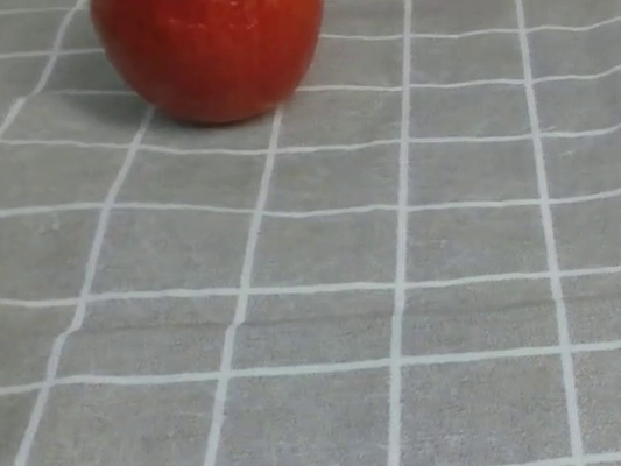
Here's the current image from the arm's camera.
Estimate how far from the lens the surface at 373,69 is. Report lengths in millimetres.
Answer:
About 430 millimetres
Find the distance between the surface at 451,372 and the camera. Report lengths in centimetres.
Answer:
About 29.0 centimetres
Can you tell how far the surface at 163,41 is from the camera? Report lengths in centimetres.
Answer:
About 37.5 centimetres
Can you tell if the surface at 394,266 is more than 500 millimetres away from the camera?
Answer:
No
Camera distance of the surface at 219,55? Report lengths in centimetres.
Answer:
About 37.6 centimetres
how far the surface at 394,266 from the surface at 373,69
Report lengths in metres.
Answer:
About 0.122 metres
